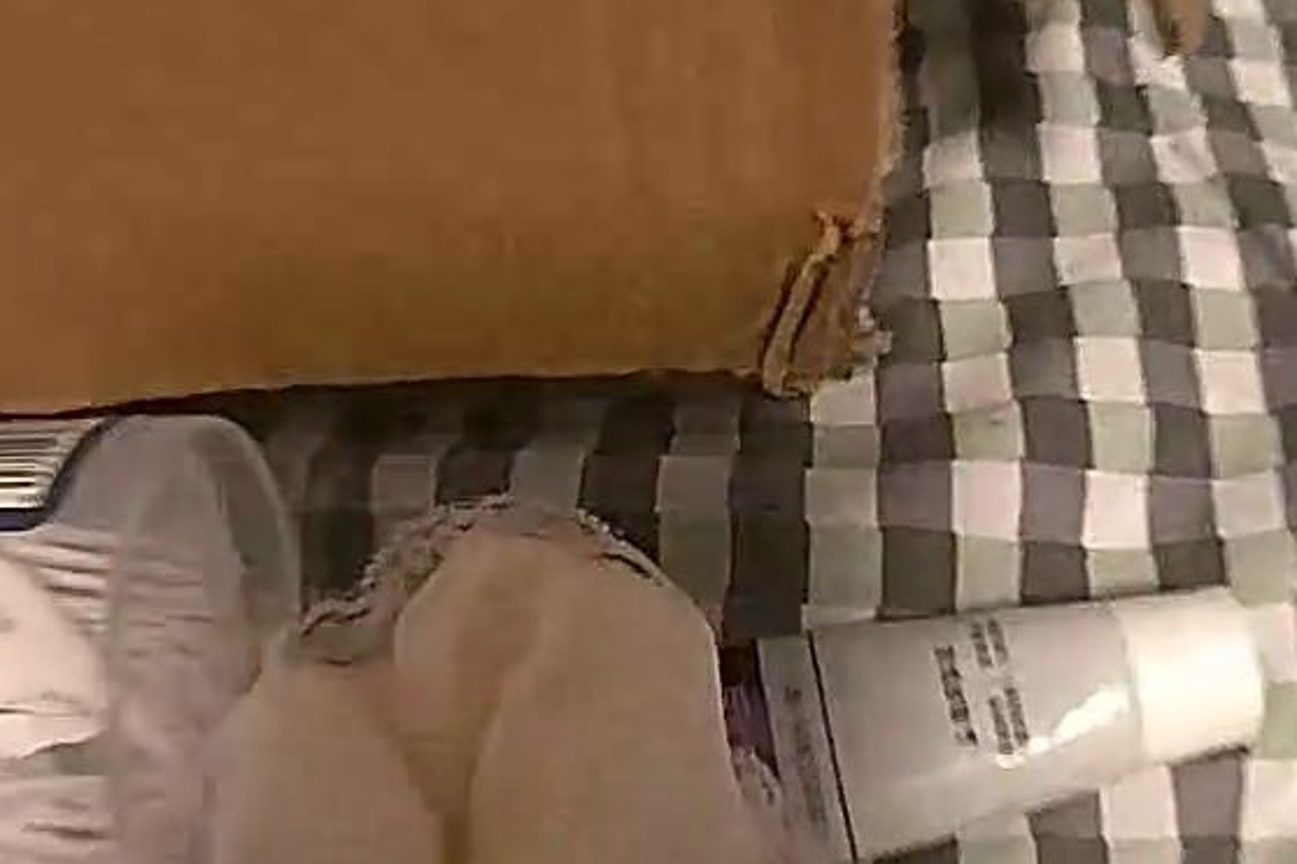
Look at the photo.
Operator: Moving a pointer rightward across the image, is the beige sock @ (499, 788) reached after the white tube?
[1] yes
[2] no
Robot: 2
Operator: Which way would a fan aimed from the white tube at the beige sock @ (499, 788) push the air, left or right as seen by the camera?
[1] left
[2] right
Robot: 1
